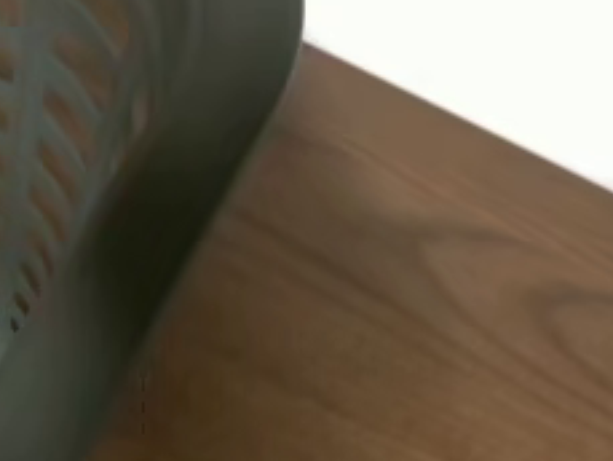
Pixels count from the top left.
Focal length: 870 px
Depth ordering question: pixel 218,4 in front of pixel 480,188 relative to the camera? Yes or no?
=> yes
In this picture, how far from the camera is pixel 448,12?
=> Close to 486 mm.
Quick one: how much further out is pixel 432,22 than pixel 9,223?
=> Roughly 187 mm.
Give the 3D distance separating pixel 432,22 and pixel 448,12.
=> I get 12 mm.
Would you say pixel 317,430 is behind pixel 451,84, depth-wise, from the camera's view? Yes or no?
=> no
